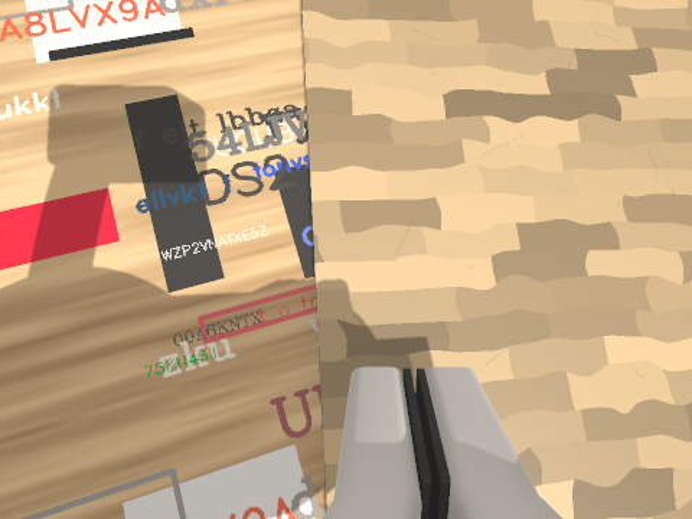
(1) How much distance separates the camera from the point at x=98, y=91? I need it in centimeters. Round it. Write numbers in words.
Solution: Sixteen centimetres
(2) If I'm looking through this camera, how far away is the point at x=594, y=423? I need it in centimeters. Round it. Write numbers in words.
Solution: Fifteen centimetres
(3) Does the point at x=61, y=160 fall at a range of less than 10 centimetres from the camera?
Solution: No
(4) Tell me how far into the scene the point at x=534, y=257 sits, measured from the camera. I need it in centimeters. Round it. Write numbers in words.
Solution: Sixteen centimetres
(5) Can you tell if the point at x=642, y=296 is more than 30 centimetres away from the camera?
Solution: No
